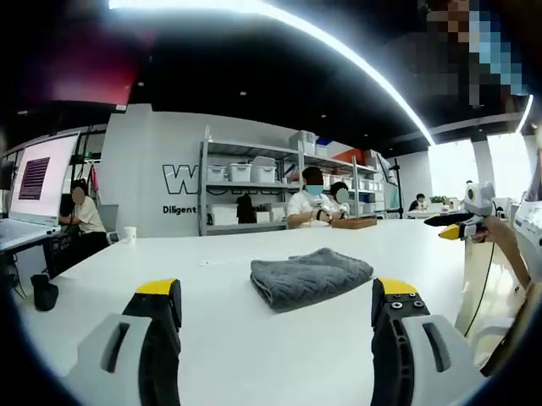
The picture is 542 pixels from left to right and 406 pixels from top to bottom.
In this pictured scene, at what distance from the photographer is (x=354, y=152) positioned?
184.30 inches

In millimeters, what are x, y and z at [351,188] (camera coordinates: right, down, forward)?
(1706, -327, 3667)

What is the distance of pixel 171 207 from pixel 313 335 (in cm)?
273.1

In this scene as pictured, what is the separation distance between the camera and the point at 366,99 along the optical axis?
2.545 meters

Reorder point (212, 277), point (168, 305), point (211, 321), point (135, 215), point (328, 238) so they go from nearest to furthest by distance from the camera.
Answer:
point (168, 305) < point (211, 321) < point (212, 277) < point (328, 238) < point (135, 215)

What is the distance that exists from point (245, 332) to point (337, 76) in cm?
293.7

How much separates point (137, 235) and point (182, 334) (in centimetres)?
267.4

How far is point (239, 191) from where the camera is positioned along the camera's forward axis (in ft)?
9.697

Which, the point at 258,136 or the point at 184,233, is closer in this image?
the point at 184,233

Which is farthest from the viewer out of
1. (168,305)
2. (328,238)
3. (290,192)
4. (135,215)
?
(290,192)

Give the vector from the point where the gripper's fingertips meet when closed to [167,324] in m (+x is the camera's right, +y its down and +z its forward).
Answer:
(-0.049, 0.008, -0.064)

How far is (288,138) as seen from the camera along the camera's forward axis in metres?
3.552

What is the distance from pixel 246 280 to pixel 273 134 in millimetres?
3339

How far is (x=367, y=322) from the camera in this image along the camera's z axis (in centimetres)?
19.4

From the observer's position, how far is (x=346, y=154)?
14.895ft

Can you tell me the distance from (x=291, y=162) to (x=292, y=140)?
1.518ft

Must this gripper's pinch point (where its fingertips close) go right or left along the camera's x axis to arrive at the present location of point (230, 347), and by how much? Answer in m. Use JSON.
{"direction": "left", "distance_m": 0.051}

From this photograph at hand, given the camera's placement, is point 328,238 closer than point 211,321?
No

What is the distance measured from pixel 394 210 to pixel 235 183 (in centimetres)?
203.3

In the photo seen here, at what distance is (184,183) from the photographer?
251.3 cm

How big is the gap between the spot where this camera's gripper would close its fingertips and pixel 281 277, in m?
0.221

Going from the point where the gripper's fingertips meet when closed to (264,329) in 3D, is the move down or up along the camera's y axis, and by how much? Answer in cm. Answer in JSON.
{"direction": "down", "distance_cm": 12.9}

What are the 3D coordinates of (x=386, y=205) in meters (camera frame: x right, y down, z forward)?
(3.707, 0.067, 5.076)

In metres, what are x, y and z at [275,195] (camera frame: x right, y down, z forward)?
(0.029, -0.135, 3.310)

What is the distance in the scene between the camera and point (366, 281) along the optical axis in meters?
0.341

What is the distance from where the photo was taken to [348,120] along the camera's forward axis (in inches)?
130.01

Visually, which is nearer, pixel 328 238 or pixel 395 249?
pixel 395 249
